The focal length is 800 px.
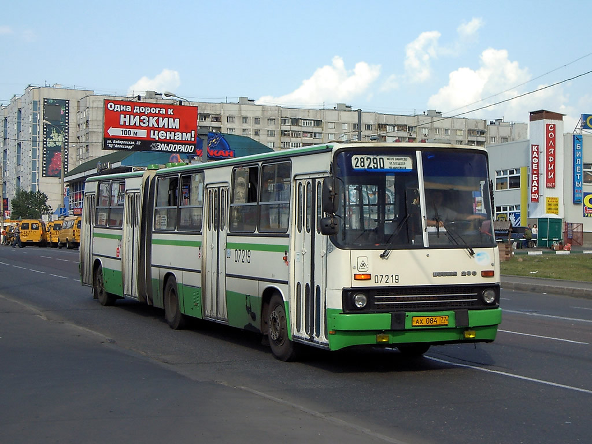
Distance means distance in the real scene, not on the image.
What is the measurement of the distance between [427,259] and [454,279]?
43cm

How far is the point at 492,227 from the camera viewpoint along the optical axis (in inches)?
395

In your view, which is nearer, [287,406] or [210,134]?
[287,406]

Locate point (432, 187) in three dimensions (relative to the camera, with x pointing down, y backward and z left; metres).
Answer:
(-0.42, -9.70, -1.65)

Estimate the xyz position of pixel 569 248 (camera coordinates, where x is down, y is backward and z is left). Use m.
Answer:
(1.56, -46.31, -15.85)

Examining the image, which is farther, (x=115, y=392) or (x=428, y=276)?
(x=428, y=276)

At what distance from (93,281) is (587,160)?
47.7 metres

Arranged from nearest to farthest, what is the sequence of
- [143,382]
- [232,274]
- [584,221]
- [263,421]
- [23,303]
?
[263,421], [143,382], [232,274], [23,303], [584,221]

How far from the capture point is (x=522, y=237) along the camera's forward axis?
53.1 metres

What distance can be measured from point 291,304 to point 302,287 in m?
0.32

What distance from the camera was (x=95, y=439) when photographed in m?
6.12

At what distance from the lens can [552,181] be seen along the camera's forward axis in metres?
55.4

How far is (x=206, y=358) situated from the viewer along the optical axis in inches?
434

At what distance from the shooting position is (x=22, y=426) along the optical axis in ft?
21.4

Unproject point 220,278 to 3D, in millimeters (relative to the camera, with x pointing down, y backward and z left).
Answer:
(887, -12453, 1175)

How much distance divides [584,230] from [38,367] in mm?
53627

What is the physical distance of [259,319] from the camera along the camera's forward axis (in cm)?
1119

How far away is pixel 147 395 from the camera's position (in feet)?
25.9

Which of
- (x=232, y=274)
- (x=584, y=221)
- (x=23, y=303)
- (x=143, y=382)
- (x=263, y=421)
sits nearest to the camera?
(x=263, y=421)

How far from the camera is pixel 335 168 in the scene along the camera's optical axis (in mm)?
9586

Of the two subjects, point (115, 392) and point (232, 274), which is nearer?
point (115, 392)

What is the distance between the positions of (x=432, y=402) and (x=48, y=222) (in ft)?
238

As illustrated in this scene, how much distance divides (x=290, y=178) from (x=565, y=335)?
6.18 m
